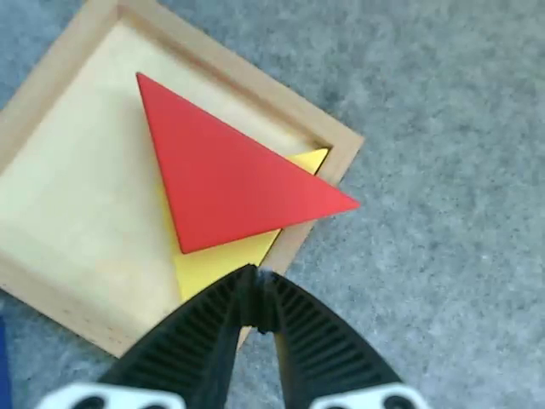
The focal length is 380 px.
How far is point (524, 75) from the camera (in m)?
0.181
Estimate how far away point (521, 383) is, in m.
0.165
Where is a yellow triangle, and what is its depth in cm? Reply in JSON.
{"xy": [201, 267], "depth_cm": 14.5}
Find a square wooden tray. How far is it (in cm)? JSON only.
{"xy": [86, 255], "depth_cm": 14.7}
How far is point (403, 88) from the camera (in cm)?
17.3
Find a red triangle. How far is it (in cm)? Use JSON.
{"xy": [233, 189], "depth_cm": 13.8}
